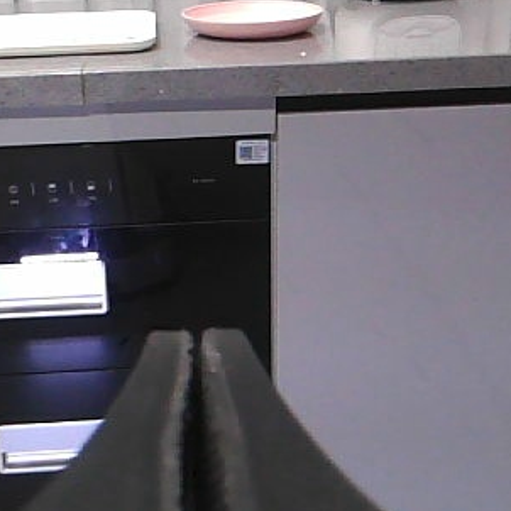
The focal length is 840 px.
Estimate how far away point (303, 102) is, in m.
1.001
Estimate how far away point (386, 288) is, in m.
1.084
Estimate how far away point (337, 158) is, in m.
1.021
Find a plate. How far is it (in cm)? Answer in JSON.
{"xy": [274, 24], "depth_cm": 108.7}
